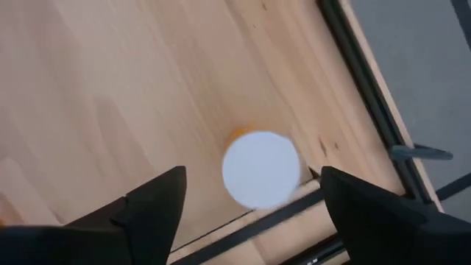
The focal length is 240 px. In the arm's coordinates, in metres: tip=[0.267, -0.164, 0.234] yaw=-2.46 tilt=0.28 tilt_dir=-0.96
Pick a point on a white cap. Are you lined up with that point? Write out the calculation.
White cap: pixel (262, 168)
Spot straight below the gripper: (250, 161)
Gap right in the image ≈ 0.007 m
Gap up in the image ≈ -0.004 m
Image right, in the arm's axes = (cos(yaw), sin(yaw)) = (cos(-2.46), sin(-2.46)) = (-0.777, -0.630)
Image up, in the arm's axes = (-sin(yaw), cos(yaw)) = (0.630, -0.777)
Move = gap right × image right + gap up × image up = 0.007 × (-0.777, -0.630) + (-0.004) × (0.630, -0.777) = (-0.008, -0.001) m
Goal = tip + move = (0.267, -0.164) + (-0.008, -0.001) = (0.259, -0.165) m
Length of the move = √((-0.008)² + (-0.001)²) = 0.008 m
Lined up (within 0.02 m)? 0.008 < 0.02, so yes
